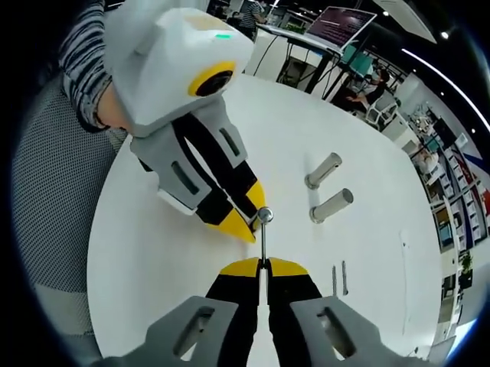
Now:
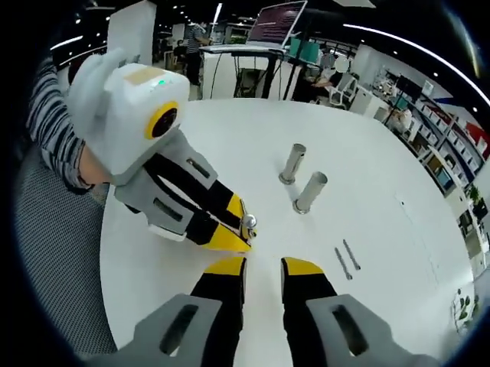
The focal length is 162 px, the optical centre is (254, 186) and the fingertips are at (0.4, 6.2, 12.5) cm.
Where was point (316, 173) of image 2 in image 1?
[345, 190]
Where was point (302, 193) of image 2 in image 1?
[323, 203]
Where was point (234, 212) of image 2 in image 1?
[253, 201]
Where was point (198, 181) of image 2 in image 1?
[226, 156]
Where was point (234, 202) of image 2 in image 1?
[256, 191]
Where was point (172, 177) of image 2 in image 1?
[199, 143]
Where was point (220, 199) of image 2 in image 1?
[242, 181]
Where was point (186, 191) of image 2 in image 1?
[209, 163]
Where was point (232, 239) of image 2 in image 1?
[241, 227]
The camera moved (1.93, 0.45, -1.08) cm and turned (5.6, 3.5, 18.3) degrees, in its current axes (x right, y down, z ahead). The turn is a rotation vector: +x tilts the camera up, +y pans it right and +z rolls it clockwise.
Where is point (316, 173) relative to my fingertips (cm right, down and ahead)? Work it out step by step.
In image 1: (345, 190)
Lens distortion: too large to triangulate
Depth ≈ 17.8 cm
Right of the camera ≈ 7.2 cm
Down from the camera ≈ -1.5 cm
From the fingertips = (right, down, depth) - fingertips = (7.2, -1.5, 17.8) - (0.4, 6.2, 12.5) = (6.8, -7.7, 5.3) cm
Would the fingertips close on that exact spot? no
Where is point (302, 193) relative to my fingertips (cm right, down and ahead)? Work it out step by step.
In image 1: (323, 203)
Lens distortion: too large to triangulate
Depth ≈ 20.7 cm
Right of the camera = (x - centre x) * depth / focal length = (302 - 254) * 20.7 / 162 = 6.1 cm
Down from the camera = (y - centre y) * depth / focal length = (193 - 186) * 20.7 / 162 = 0.9 cm
From the fingertips = (right, down, depth) - fingertips = (6.1, 0.9, 20.7) - (0.4, 6.2, 12.5) = (5.7, -5.3, 8.2) cm
Would the fingertips close on that exact spot? no
